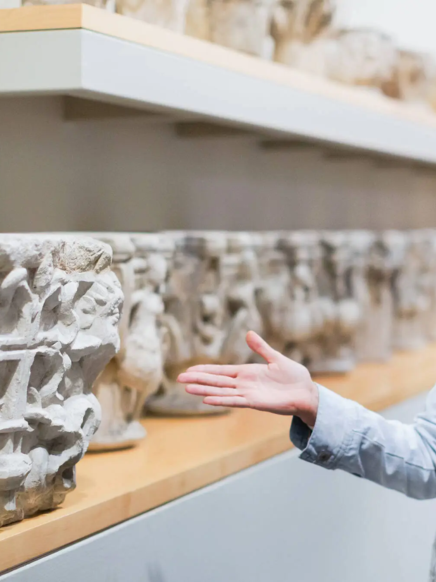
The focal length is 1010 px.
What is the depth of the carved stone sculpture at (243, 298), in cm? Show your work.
Edges: (246, 232), (239, 364)
Physical span ≈ 37.1 cm
Span in pixels = √((246 - 239)² + (364 - 232)²) = 132 px
Depth = focal length · physical span / span in pixels = 1010 · 37.1 / 132 = 283.9 cm
